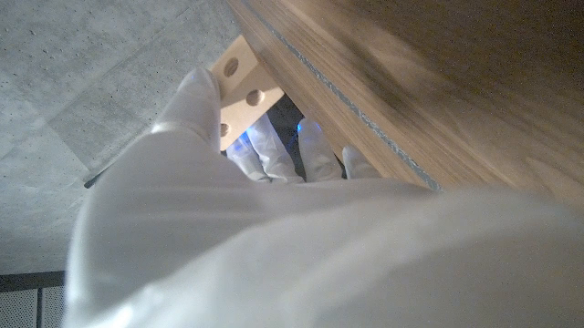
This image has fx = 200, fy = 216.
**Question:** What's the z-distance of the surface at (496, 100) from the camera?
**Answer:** Roughly 11.1 cm from the viewpoint.

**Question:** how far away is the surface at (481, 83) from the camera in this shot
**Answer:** Approximately 11.3 cm.

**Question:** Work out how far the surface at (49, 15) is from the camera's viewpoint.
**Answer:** About 50.1 cm.

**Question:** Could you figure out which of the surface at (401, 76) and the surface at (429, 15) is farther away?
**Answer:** The surface at (401, 76) is further away.

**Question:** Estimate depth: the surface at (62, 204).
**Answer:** Its depth is about 85.8 cm.

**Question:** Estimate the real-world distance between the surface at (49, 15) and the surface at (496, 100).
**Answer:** About 86.1 cm, straight-line.

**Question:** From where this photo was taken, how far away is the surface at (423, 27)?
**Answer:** Depth: 12.4 cm.

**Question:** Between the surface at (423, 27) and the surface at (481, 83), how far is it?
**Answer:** Estimated: 4.5 cm.

